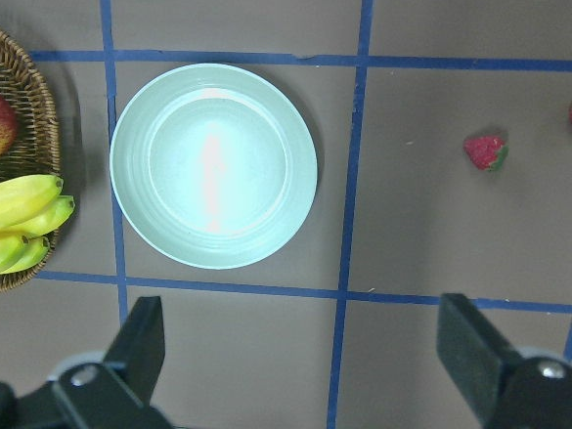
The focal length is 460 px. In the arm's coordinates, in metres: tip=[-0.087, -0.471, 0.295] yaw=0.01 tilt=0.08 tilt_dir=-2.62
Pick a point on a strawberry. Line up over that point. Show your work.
Strawberry: at (486, 150)
Spot straight below the gripper: (306, 162)
Offset right in the image ≈ 0.159 m
Offset up in the image ≈ 0.011 m
Image right, in the arm's axes = (cos(yaw), sin(yaw)) = (cos(0.01), sin(0.01)) = (1.000, 0.010)
Image up, in the arm's axes = (-sin(yaw), cos(yaw)) = (-0.010, 1.000)
Move = offset right * image right + offset up * image up = 0.159 * (1.000, 0.010) + 0.011 * (-0.010, 1.000) = (0.159, 0.013) m
New position = tip + move = (-0.087, -0.471) + (0.159, 0.013) = (0.072, -0.458) m
Length of the move = sqrt(0.159^2 + 0.013^2) = 0.160 m
Lined up before the move (within 0.02 m)? 0.160 >= 0.02, so no
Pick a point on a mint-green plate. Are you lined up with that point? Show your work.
Mint-green plate: at (214, 167)
Spot straight below the gripper: (306, 162)
Offset right in the image ≈ -0.089 m
Offset up in the image ≈ -0.006 m
Image right, in the arm's axes = (cos(yaw), sin(yaw)) = (cos(0.01), sin(0.01)) = (1.000, 0.010)
Image up, in the arm's axes = (-sin(yaw), cos(yaw)) = (-0.010, 1.000)
Move = offset right * image right + offset up * image up = -0.089 * (1.000, 0.010) + (-0.006) * (-0.010, 1.000) = (-0.089, -0.007) m
New position = tip + move = (-0.087, -0.471) + (-0.089, -0.007) = (-0.176, -0.478) m
Length of the move = sqrt((-0.089)^2 + (-0.007)^2) = 0.089 m
Lined up (within 0.02 m)? 0.089 >= 0.02, so no
